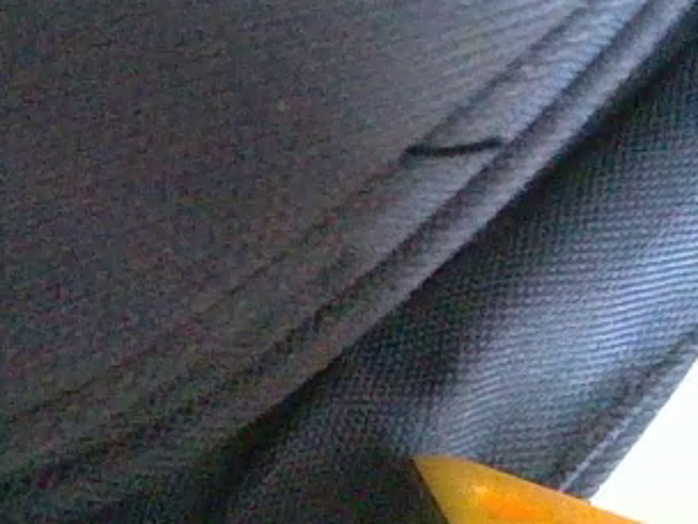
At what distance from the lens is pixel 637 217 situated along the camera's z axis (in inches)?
4.23

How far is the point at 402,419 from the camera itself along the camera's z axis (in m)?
0.098

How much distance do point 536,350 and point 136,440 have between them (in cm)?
4.8

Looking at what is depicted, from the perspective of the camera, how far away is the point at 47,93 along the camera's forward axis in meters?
0.068

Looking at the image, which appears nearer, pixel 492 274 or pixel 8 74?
pixel 8 74

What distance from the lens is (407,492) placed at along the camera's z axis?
9.6 centimetres

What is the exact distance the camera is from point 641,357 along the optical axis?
0.117m

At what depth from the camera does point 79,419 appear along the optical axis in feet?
0.234

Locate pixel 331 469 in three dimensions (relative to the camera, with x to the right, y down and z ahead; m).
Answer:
(-0.002, 0.021, 0.095)

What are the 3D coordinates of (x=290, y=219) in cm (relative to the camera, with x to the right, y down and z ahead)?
(-0.5, -0.4, 7.9)

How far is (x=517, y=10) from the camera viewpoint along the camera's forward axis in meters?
0.085

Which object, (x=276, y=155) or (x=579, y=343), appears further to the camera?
(x=579, y=343)

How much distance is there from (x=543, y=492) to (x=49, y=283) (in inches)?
1.90

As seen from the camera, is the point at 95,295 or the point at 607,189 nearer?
the point at 95,295

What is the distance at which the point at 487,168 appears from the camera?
9.1 centimetres

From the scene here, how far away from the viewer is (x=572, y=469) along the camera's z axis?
0.116 meters

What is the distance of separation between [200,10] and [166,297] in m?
0.024

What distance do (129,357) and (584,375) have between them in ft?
0.193

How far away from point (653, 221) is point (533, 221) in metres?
0.015

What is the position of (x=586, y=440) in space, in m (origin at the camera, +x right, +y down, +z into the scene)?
(0.028, 0.021, 0.117)
